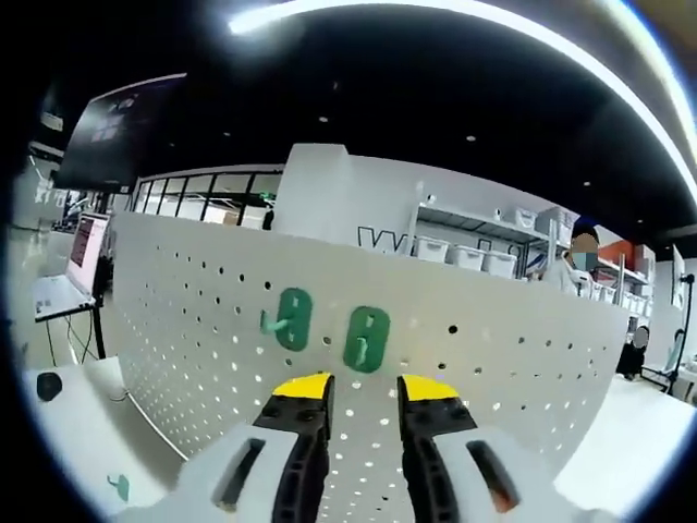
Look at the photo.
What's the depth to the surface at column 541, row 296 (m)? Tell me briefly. 0.120 m, roughly.
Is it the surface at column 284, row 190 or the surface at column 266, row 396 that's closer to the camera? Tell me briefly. The surface at column 266, row 396, it seems.
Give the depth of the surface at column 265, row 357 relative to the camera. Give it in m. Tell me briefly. Maybe 0.155 m.
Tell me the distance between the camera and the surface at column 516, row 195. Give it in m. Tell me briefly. 2.383 m from the camera.
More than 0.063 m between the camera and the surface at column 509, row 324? Yes
